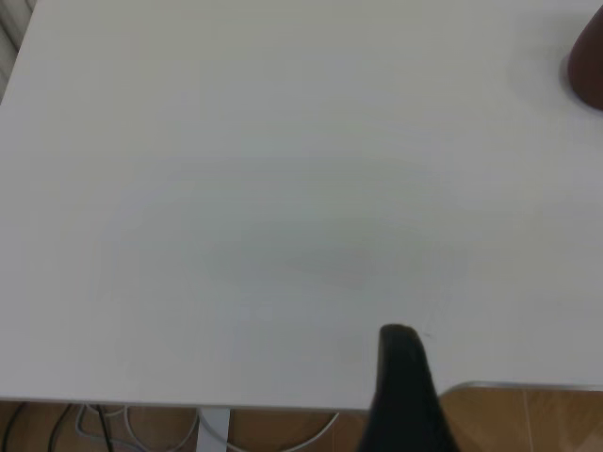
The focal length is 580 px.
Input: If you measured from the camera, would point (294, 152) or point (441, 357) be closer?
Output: point (441, 357)
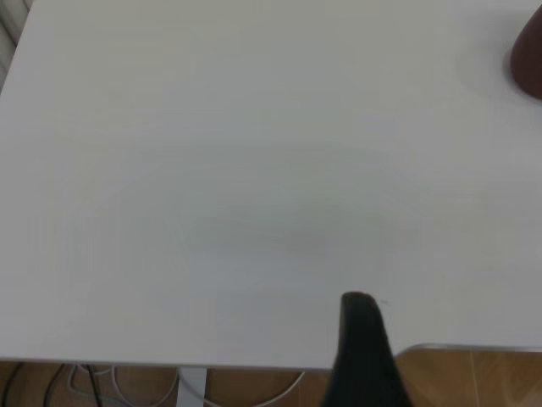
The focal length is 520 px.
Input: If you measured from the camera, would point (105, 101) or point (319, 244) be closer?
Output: point (319, 244)
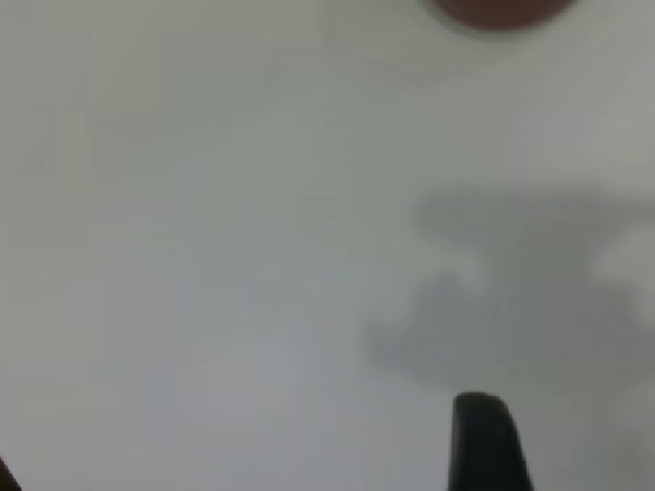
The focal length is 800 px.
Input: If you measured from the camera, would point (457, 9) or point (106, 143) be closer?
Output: point (457, 9)
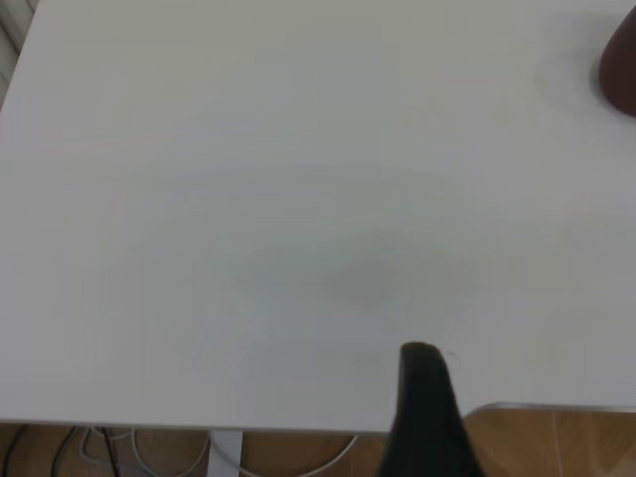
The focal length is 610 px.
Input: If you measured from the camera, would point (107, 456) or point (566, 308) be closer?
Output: point (566, 308)
